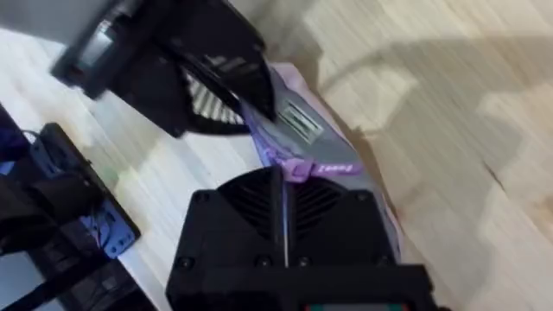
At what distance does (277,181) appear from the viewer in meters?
0.186

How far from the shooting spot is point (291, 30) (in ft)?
0.967

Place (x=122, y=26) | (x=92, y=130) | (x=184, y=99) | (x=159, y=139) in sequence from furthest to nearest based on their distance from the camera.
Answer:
(x=92, y=130) → (x=159, y=139) → (x=184, y=99) → (x=122, y=26)

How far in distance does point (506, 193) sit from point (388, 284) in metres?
0.222

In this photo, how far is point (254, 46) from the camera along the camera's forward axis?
18.6 cm

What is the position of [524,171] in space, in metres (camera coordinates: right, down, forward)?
(0.197, 0.017, 0.255)

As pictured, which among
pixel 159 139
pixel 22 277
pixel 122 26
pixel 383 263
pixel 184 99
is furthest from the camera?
pixel 22 277

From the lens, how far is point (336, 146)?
237 mm

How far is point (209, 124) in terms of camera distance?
0.218 meters

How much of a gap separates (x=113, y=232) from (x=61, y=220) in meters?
0.066

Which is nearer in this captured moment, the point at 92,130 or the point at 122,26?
the point at 122,26

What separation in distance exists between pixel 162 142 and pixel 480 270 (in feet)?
1.166

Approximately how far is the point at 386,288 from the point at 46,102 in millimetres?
498

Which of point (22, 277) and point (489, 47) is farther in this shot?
point (22, 277)

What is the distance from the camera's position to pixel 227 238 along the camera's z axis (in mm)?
140

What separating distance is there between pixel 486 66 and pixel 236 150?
0.240m

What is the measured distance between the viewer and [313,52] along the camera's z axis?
292 mm

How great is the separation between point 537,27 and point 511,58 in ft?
0.083

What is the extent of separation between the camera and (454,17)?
9.79 inches

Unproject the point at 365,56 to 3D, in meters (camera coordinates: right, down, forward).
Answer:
(0.075, -0.083, 0.277)

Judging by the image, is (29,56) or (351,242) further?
(29,56)

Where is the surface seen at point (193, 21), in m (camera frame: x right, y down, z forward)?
(-0.047, -0.070, 0.171)

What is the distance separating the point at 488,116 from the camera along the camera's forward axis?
25.5cm
